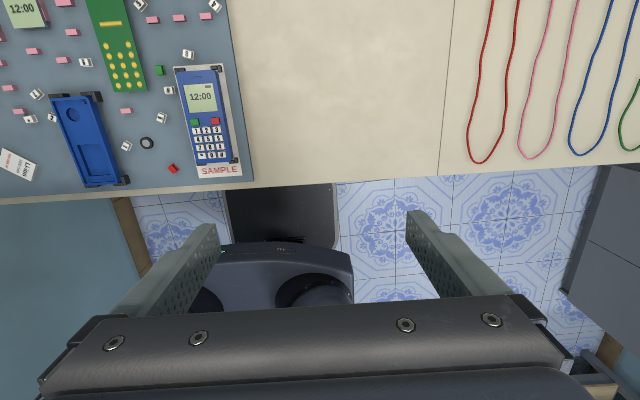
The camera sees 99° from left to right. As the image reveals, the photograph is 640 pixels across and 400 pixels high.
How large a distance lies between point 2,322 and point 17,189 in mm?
666

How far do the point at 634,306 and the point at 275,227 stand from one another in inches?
64.97

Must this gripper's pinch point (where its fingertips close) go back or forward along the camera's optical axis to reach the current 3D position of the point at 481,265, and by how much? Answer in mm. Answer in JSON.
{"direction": "back", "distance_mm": 57}

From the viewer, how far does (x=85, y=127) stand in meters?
0.428

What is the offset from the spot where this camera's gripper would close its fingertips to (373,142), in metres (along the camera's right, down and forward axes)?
(0.097, -0.118, 0.308)

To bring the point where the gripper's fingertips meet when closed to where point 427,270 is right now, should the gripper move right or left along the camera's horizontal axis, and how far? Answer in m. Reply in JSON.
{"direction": "right", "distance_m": 0.057}

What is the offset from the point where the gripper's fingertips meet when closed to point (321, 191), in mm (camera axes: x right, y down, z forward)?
(11, -54, 965)

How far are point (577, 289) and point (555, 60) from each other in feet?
5.460

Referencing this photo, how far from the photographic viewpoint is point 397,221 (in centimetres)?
146.5

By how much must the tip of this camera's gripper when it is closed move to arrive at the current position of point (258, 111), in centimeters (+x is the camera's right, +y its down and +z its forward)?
(-9.6, -16.4, 28.6)

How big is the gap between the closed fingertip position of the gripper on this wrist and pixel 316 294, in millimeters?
393

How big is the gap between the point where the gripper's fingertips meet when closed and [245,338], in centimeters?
9.9

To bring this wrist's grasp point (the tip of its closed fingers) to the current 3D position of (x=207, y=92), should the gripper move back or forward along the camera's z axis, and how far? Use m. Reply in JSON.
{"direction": "forward", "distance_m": 0.249}

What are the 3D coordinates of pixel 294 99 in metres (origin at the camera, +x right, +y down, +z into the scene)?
(-0.041, -0.163, 0.443)

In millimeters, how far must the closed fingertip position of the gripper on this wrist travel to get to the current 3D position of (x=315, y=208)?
993

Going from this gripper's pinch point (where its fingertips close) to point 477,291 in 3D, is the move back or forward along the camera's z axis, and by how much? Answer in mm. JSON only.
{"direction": "back", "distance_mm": 69}

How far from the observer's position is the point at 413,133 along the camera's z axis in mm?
466

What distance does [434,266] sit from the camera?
123mm

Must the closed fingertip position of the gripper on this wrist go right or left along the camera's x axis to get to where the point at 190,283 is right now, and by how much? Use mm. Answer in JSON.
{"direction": "left", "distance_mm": 54}

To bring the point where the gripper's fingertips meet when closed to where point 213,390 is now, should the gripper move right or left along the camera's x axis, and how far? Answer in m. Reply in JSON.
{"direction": "left", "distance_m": 0.017}
